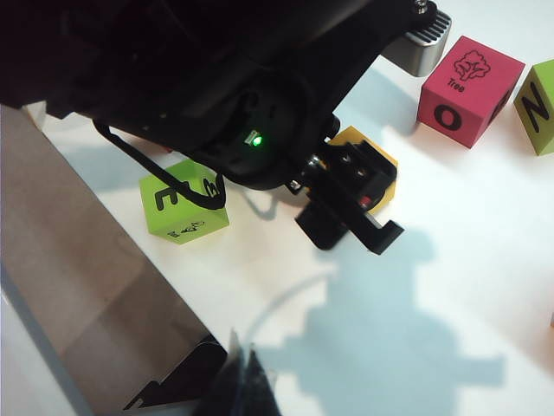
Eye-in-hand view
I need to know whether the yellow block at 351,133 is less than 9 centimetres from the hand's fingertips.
No
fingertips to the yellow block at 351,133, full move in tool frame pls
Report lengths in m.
0.054 metres right; 0.022 metres down; 0.208 metres forward
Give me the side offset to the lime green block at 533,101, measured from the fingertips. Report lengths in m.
0.188 metres right
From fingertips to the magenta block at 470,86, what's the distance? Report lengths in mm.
264 millimetres
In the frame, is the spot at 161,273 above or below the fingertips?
Above
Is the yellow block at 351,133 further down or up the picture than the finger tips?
Up
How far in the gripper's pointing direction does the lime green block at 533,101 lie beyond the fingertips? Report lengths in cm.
22.8 centimetres
